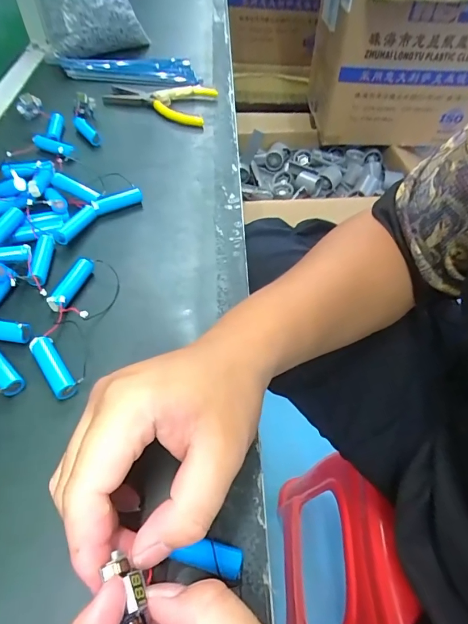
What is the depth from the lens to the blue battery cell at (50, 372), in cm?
27.0
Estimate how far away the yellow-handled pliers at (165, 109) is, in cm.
54.2
